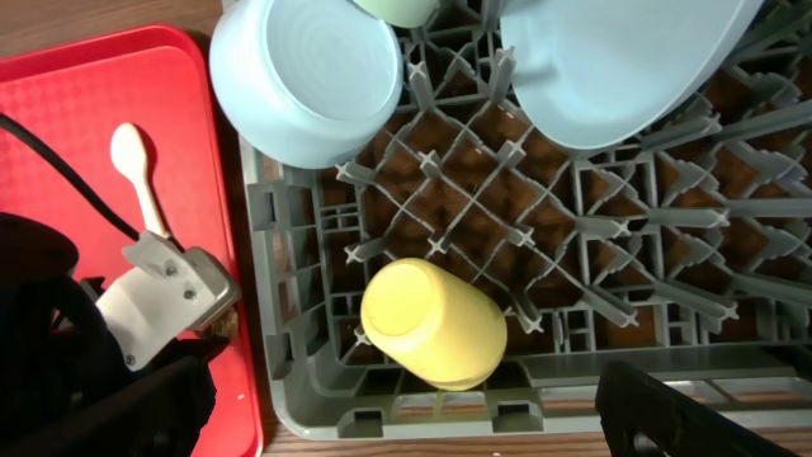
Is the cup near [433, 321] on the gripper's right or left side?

right

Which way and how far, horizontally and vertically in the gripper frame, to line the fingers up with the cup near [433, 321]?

1.7 cm to the right and 7.0 cm down

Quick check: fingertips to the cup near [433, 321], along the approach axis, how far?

~11.3 cm

